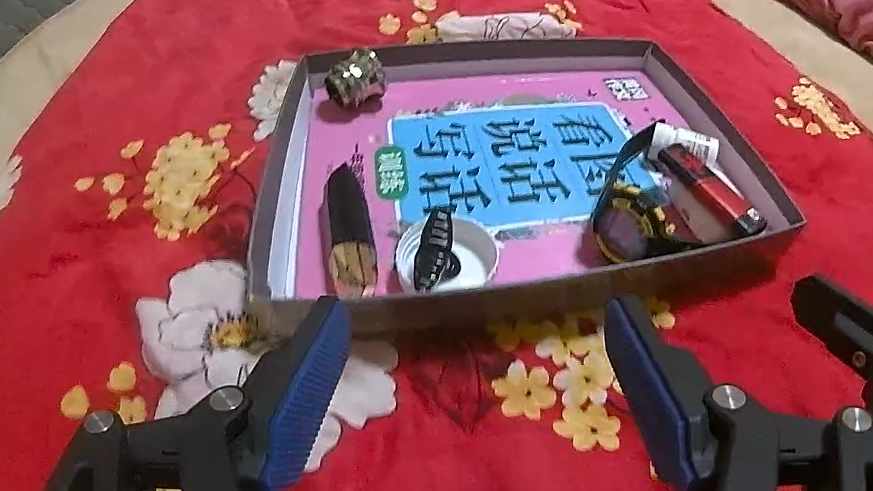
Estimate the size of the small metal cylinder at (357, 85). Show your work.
Physical size ≈ 3.6 cm
Edges: (345, 57), (366, 103)
Size in pixels = sqrt((366 - 345)^2 + (103 - 57)^2) = 51 px
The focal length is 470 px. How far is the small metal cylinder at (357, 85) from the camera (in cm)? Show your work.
Distance from the camera = focal length * physical size / size in pixels = 470 * 3.6 / 51 = 33.2 cm
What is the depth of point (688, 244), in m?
0.22
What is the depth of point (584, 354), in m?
0.22
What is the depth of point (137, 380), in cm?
16.9
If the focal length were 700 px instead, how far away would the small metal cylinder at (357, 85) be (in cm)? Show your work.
Distance from the camera = focal length * physical size / size in pixels = 700 * 3.6 / 51 = 49.4 cm
